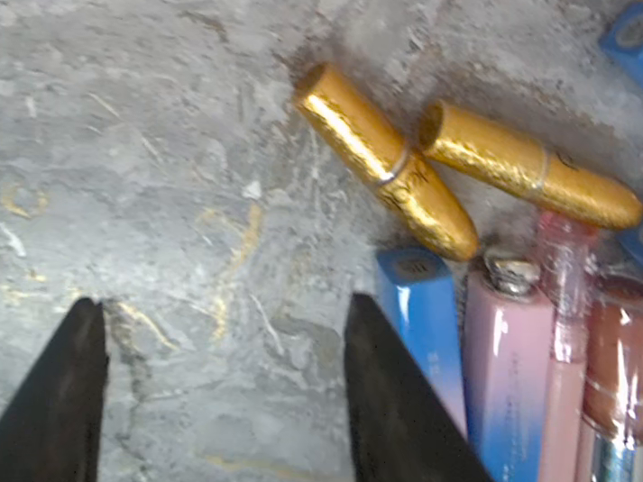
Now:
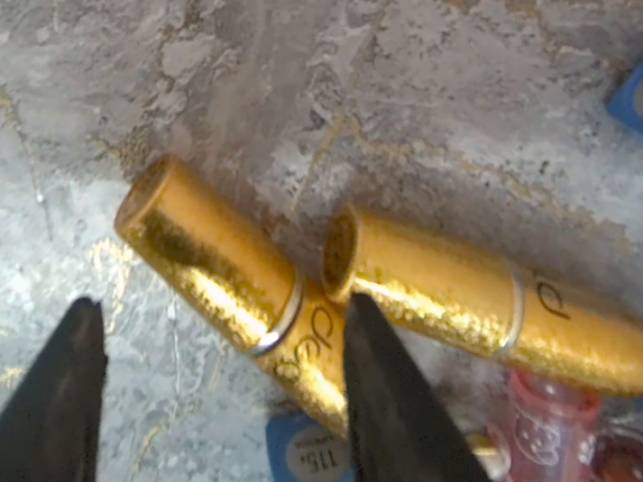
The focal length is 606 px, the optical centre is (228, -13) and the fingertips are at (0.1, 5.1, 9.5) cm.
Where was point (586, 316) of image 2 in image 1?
[589, 174]
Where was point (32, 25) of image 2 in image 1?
out of view
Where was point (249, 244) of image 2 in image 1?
[373, 120]
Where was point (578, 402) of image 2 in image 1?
[583, 231]
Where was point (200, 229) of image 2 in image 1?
[343, 107]
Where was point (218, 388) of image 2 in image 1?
[343, 229]
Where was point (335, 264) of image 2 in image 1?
[427, 135]
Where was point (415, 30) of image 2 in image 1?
out of view
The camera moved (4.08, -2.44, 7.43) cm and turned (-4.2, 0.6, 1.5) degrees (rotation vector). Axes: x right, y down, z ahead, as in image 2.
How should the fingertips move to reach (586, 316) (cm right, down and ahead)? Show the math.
Same point in image 1: (589, 174)
Lens distortion: small
Corrected for the turn = (589, 174) rotated by (4.2, -0.6, -1.5) degrees = (578, 116)
Parallax in y = 116 - 316 = -200 px
Pixels from centre = 116 - (-13) = 129 px
Depth = (focal length * move down - pixels from centre * move ahead) / parallax = (606 * (-2.44) - 129 * 7.43) / (-200) = (-1478.64 - 958.47) / (-200) = -2437.11 / (-200) = 12.2 cm
Right of the camera ≈ 7.3 cm
Down from the camera ≈ 6.2 cm
Offset = (right, down, depth) - fingertips = (7.3, 6.2, 12.2) - (0.1, 5.1, 9.5) = (7.2, 1.1, 2.7) cm
If I closed now, would that point be between the fingertips? no
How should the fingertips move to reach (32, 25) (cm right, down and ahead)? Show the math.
Same point in image 1: out of view, so can't triangulate
Estimated depth ≈ 12.3 cm
Right of the camera = (x - centre x) * depth / focal length = (32 - 228) * 12.3 / 606 = -4.0 cm
Down from the camera = (y - centre y) * depth / focal length = (25 - (-13)) * 12.3 / 606 = 0.8 cm
Offset = (right, down, depth) - fingertips = (-4.0, 0.8, 12.3) - (0.1, 5.1, 9.5) = (-4.1, -4.3, 2.8) cm
If I closed now, would that point be between the fingertips? no
